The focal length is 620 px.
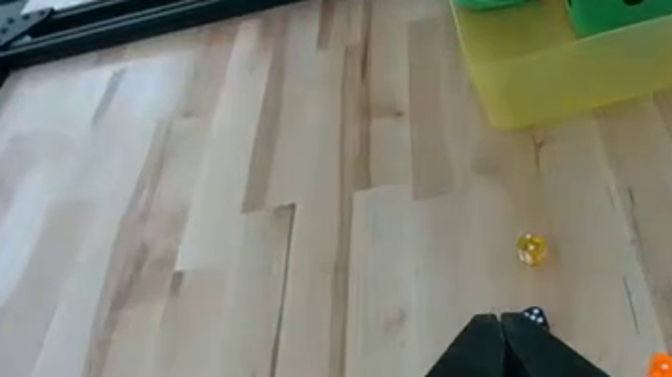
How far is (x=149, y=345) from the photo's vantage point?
419 millimetres

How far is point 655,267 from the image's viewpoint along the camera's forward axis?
1.069 ft

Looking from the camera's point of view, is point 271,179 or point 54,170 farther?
point 54,170

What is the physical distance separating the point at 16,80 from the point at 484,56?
0.513m

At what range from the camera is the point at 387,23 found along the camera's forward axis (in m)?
0.581

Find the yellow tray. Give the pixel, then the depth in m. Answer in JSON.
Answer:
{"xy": [667, 42], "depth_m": 0.380}

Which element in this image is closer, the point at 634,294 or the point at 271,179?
the point at 634,294

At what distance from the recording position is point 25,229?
1.799 feet

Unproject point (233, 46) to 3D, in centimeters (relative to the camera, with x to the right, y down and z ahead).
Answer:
(-9.7, -13.8, 64.0)

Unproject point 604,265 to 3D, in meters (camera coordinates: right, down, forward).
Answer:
(0.157, 0.045, 0.339)

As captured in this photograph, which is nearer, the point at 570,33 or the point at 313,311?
the point at 313,311

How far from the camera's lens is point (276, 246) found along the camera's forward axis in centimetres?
43.9

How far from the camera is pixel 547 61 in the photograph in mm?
392

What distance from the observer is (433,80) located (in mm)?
504

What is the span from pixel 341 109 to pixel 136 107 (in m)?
0.216

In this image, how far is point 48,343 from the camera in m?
0.452

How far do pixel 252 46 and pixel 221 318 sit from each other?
30.9 centimetres

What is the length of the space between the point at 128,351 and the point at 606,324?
0.990 ft
